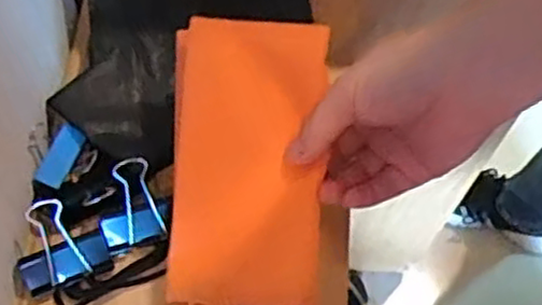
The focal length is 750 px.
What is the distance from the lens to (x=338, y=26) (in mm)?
565

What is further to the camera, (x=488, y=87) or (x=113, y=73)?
(x=113, y=73)

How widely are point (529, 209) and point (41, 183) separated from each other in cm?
78.8

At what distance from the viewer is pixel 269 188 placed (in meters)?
0.43

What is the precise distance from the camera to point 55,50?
509 mm

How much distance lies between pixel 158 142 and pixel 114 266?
0.268 ft

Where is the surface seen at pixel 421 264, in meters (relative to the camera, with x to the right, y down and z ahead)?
(0.234, 0.174, 1.164)

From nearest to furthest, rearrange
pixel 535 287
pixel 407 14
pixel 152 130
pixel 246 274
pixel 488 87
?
pixel 488 87
pixel 246 274
pixel 152 130
pixel 407 14
pixel 535 287

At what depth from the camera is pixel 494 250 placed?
1168mm

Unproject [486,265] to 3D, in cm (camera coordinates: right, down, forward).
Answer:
(33.6, 17.6, 116.5)

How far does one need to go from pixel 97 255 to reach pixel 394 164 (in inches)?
7.33

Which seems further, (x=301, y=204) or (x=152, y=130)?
(x=152, y=130)

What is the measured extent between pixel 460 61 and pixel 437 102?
24 millimetres

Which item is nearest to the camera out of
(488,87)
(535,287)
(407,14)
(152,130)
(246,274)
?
(488,87)

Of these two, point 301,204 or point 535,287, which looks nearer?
point 301,204

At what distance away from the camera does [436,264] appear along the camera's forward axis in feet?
3.83

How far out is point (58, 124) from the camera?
48.4 centimetres

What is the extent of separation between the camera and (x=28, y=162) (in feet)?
1.49

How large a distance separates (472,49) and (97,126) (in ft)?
0.78

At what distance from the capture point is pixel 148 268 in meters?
0.46

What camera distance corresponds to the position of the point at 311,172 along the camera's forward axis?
426 millimetres

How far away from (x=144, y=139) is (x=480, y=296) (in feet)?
2.70

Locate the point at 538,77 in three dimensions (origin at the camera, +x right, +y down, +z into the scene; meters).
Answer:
(0.132, -0.037, 0.368)
